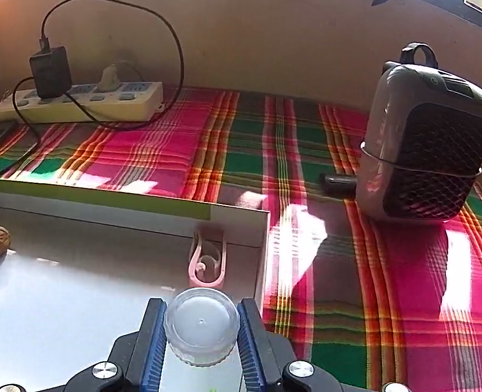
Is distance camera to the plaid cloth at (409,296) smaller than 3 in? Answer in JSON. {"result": false}
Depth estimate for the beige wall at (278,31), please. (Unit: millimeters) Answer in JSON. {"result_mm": 396}
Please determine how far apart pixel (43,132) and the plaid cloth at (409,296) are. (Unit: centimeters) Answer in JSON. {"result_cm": 43}
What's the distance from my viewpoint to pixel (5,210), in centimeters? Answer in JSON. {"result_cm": 23}
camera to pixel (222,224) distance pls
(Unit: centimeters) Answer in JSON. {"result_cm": 21}
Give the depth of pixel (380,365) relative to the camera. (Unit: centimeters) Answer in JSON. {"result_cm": 16}
